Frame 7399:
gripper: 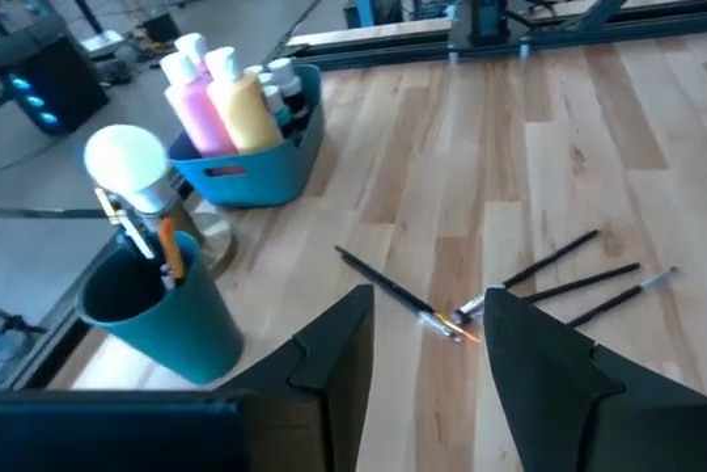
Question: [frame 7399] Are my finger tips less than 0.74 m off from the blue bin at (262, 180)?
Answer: Yes

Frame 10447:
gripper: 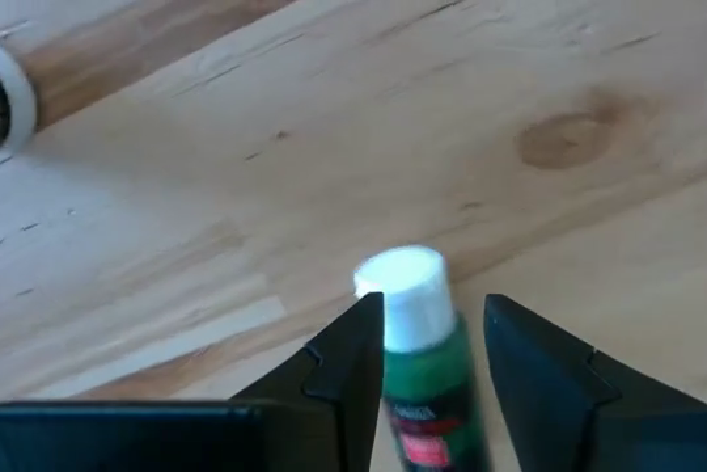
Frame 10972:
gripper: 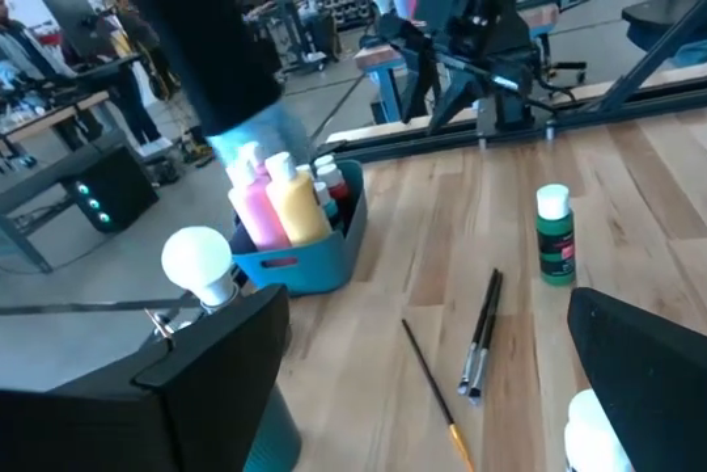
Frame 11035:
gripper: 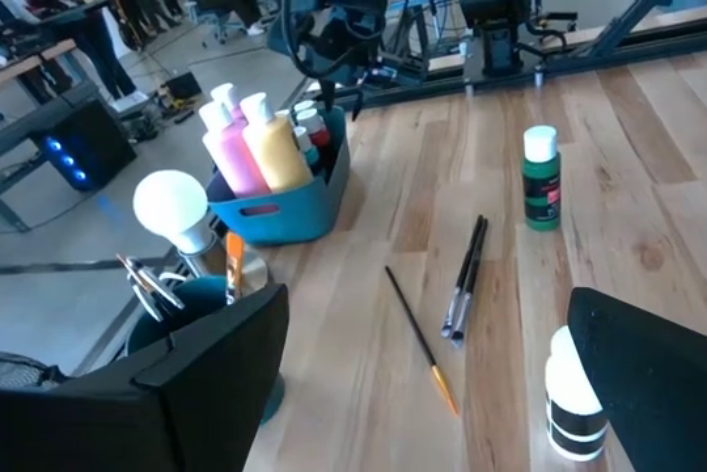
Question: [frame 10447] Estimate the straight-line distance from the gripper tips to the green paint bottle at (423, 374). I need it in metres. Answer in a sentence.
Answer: The distance separating the green paint bottle at (423, 374) from the fingertips is 0.03 m.

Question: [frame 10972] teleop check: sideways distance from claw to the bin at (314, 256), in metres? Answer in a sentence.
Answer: Compared with the fingertips, the bin at (314, 256) sits off to the side by 0.10 m to the left.

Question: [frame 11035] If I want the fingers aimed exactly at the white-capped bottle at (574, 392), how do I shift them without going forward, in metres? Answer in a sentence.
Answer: Aligning the claw with the white-capped bottle at (574, 392) in the gripper frame takes 0.08 m to the right and 0.09 m down.

